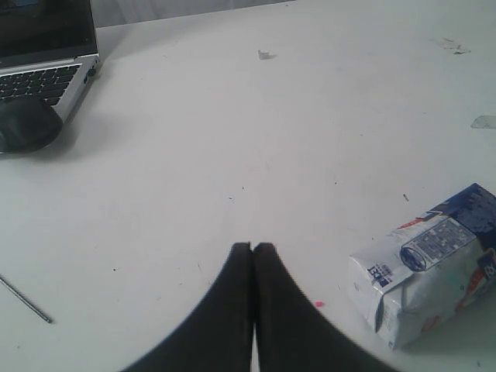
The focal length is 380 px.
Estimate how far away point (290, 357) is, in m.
0.062
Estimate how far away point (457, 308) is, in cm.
21.0
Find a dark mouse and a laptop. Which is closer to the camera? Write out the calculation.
Dark mouse: at (32, 124), depth ≈ 39.4 cm
Laptop: at (49, 49), depth ≈ 55.4 cm
Comparison: 39.4 < 55.4
Closer to the camera: dark mouse
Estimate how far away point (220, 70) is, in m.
0.517
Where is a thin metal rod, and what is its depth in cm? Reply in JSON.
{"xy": [49, 321], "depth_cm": 26.1}
